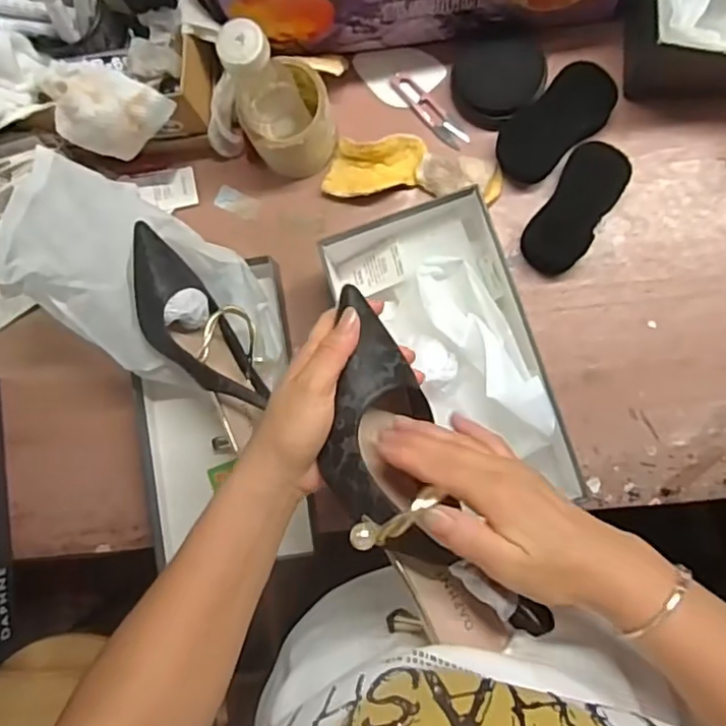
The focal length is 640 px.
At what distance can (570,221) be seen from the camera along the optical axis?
634mm

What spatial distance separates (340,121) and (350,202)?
92 mm

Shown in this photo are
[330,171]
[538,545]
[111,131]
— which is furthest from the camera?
[330,171]

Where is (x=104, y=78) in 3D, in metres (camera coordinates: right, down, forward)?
(-0.239, -0.263, 0.600)

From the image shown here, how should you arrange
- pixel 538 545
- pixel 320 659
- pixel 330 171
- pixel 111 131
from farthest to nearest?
pixel 330 171 → pixel 111 131 → pixel 320 659 → pixel 538 545

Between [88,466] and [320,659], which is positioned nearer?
[320,659]

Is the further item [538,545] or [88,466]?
[88,466]

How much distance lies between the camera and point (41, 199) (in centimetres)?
55.6

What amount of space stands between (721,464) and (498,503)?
1.207ft

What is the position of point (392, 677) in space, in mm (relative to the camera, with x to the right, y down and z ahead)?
(15, 157, 316)

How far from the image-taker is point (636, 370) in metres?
0.632

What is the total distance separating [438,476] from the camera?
1.230 feet

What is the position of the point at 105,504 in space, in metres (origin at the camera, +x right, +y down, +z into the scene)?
(-0.278, 0.153, 0.689)

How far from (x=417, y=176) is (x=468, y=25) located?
0.158 m

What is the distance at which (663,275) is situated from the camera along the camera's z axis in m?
0.644

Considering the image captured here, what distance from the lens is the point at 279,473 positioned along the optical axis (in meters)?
0.398

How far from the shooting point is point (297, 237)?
0.692 m

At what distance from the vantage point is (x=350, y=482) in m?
0.397

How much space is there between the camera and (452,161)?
0.652 m

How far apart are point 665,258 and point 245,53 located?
17.32 inches

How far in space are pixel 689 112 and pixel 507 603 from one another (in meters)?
0.547

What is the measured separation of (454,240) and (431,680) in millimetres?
418
